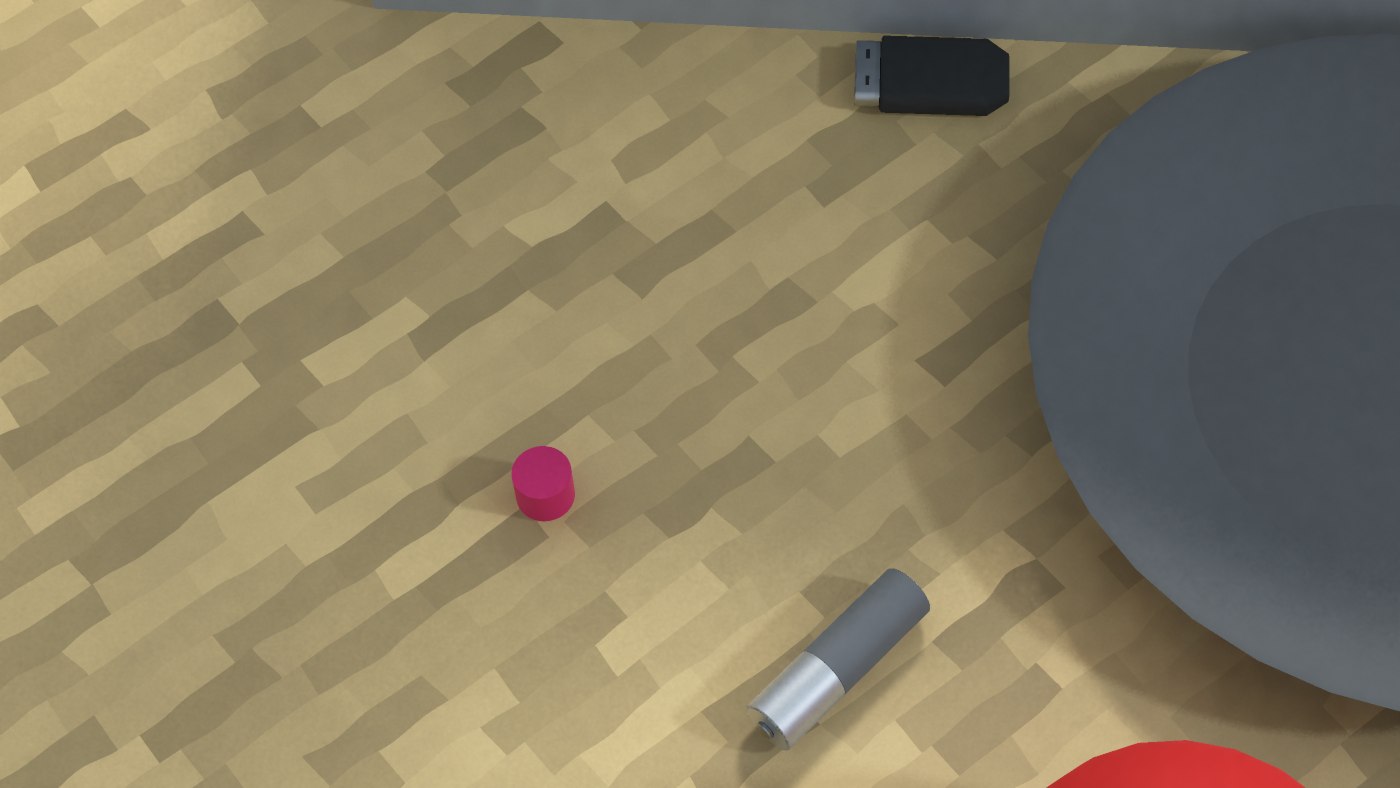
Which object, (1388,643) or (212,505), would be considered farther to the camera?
(212,505)

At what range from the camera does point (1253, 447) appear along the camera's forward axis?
557 millimetres

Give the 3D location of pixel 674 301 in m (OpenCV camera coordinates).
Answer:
(-0.007, -0.025, 0.589)

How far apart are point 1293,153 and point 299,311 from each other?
0.27 meters

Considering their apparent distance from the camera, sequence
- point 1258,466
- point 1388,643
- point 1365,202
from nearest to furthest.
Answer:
point 1388,643, point 1258,466, point 1365,202

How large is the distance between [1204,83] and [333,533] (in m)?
0.26

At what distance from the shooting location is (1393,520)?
1.792 feet

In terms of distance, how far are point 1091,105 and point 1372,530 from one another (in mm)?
147

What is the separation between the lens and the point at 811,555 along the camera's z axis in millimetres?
549

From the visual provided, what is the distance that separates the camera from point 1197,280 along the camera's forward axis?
0.58 m

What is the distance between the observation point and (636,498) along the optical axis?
559 mm

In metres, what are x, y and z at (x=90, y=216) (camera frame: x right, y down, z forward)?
(-0.168, -0.049, 0.607)

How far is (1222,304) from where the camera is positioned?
22.81 inches

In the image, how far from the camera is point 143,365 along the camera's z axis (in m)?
0.58

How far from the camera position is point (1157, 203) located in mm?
584

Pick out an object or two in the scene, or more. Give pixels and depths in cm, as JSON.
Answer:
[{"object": "plug", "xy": [931, 75], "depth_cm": 61.5}, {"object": "cap", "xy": [543, 483], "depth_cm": 54.7}]

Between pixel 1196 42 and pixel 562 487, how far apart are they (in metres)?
0.23

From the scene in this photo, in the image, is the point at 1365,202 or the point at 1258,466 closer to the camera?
the point at 1258,466
